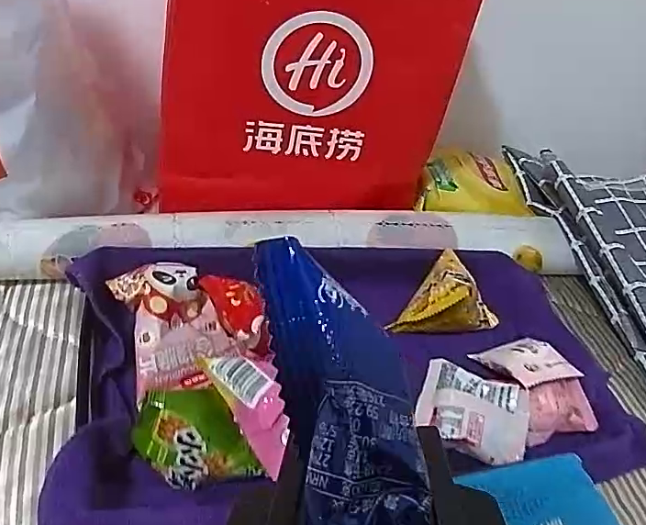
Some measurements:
which one closer to camera, the surface at <418, 346> or the surface at <29, 14>?
[a] the surface at <418, 346>
[b] the surface at <29, 14>
b
How far does the camera sit from the surface at <422, 395>?
[a] 6.2 inches
[b] 13.5 inches
b
Find the depth of the surface at <509, 61>.
[a] 4.7 inches
[b] 2.1 inches
[c] 22.7 inches
[d] 10.3 inches
c
Estimate depth: the surface at <93, 332>.
[a] 5.8 inches
[b] 27.4 inches
[c] 12.6 inches
c
Along the viewing direction, how far away is the surface at <388, 458>?
[a] 0.4 inches
[b] 3.8 inches
[c] 0.9 inches
[d] 1.8 inches
b
